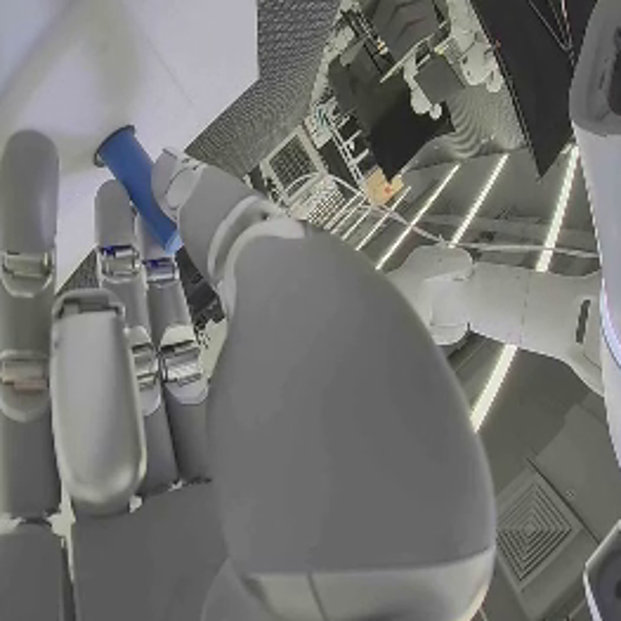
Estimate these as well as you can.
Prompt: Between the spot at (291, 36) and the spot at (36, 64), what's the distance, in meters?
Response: 0.18

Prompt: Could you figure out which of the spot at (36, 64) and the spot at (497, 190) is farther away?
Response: spot at (497, 190)

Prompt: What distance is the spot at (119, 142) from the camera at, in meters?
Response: 0.11

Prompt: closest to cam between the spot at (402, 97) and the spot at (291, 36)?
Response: spot at (291, 36)

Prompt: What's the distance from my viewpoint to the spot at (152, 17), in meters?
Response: 0.07

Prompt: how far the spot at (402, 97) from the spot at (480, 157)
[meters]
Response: 1.24

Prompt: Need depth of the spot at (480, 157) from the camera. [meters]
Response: 3.09

